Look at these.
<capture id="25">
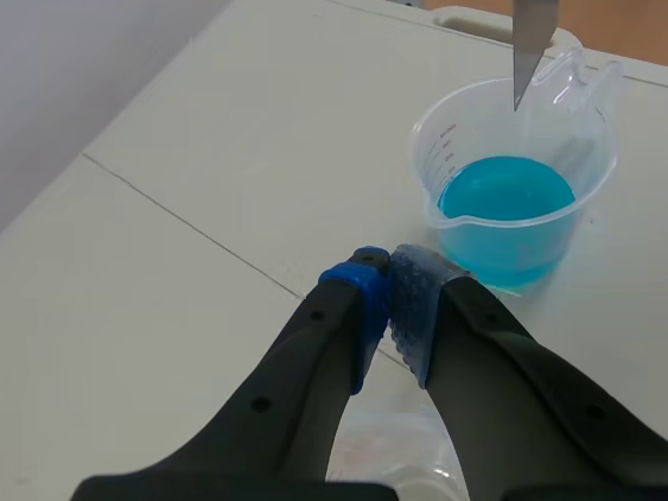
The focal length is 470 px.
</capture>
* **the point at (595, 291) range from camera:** 260 mm
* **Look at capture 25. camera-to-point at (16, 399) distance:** 332 mm
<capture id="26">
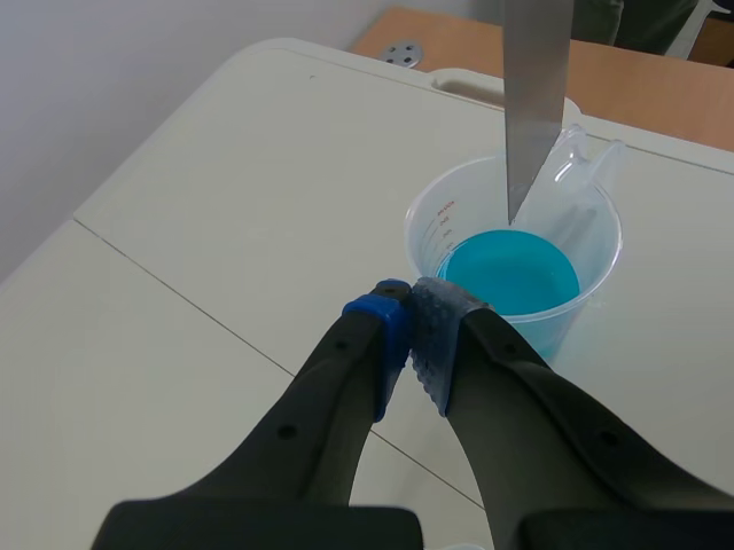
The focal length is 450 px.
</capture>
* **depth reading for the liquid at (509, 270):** 273 mm
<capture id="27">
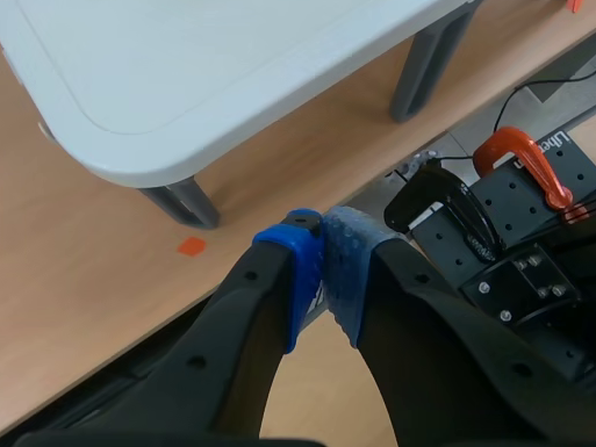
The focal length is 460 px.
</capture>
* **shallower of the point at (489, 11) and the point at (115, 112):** the point at (115, 112)
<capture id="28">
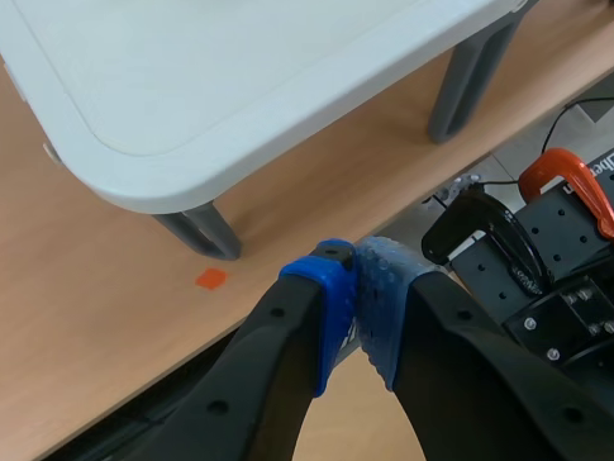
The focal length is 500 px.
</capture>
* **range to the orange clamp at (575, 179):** 445 mm
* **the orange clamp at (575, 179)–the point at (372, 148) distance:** 187 mm
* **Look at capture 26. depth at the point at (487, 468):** 83 mm
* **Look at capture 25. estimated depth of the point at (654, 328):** 243 mm
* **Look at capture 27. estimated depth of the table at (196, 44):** 266 mm
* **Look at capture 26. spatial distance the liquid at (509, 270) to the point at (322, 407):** 228 mm
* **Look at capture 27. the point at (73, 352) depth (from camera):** 452 mm
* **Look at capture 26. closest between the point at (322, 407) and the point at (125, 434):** the point at (322, 407)
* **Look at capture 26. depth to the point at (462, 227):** 264 mm
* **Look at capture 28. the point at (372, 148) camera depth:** 498 mm
